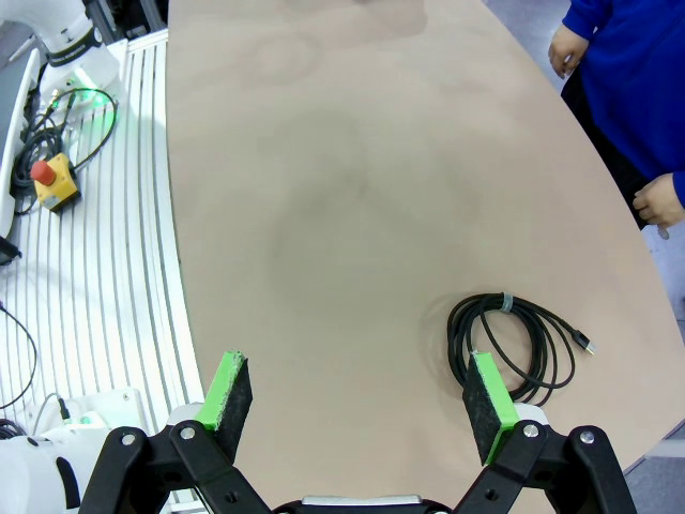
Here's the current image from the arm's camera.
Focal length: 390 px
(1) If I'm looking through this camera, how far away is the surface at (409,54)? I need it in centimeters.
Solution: roughly 53.5 cm
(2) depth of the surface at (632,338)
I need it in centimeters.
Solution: roughly 38.6 cm
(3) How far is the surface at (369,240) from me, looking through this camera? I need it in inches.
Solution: roughly 16.7 in
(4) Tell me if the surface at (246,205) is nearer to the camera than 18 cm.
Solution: no
